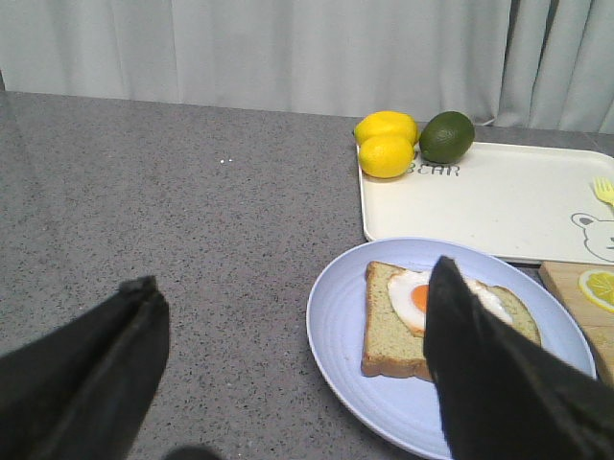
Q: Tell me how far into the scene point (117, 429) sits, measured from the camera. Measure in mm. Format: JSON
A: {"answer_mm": 84}
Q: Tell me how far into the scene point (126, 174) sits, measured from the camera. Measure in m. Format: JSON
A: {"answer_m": 0.598}
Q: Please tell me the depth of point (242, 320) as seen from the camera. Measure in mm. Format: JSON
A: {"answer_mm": 413}
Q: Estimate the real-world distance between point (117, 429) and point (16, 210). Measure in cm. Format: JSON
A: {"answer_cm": 52.9}
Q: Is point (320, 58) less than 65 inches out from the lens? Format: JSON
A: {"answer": true}
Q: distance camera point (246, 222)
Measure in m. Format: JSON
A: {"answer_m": 0.531}
